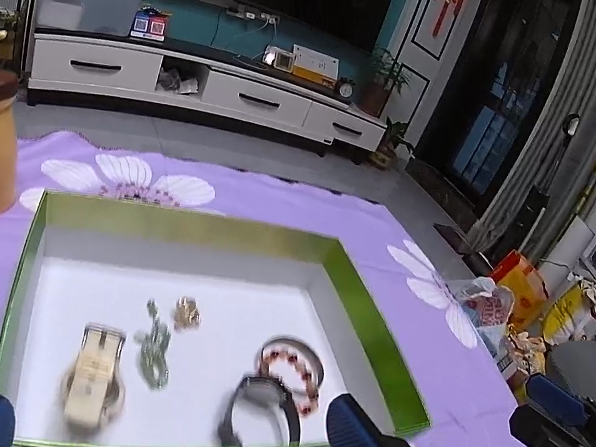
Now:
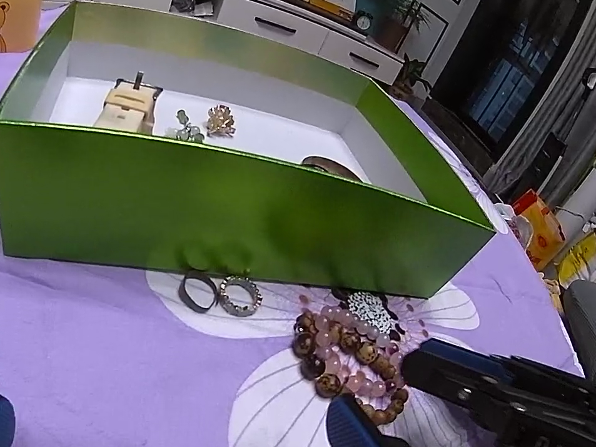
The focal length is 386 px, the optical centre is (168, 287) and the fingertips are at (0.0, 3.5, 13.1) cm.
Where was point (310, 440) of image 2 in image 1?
out of view
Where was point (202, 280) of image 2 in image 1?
out of view
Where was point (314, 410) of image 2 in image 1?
out of view
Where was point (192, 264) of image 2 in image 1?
out of view
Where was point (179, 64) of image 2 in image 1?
[149, 248]
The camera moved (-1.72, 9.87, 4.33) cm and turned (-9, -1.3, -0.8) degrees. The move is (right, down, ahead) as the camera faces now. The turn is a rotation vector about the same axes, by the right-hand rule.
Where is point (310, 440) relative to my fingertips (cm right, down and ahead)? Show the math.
Match in image 1: out of view, so can't triangulate
Depth by eye: about 15.3 cm
Right of the camera: about 6.3 cm
Down from the camera: about 6.8 cm
Offset = (right, down, depth) - fingertips = (6.3, 6.8, 15.3) - (0.0, 3.5, 13.1) = (6.3, 3.3, 2.2) cm
Between the fingers? no
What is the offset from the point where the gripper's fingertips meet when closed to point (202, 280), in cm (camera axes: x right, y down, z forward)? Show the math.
Match in image 1: out of view, so can't triangulate
Depth by eye: about 18.9 cm
Right of the camera = (x - centre x) * depth / focal length = (202 - 168) * 18.9 / 386 = 1.7 cm
Down from the camera = (y - centre y) * depth / focal length = (280 - 287) * 18.9 / 386 = -0.3 cm
Offset = (right, down, depth) - fingertips = (1.7, -0.3, 18.9) - (0.0, 3.5, 13.1) = (1.7, -3.8, 5.8) cm
Between the fingers? no
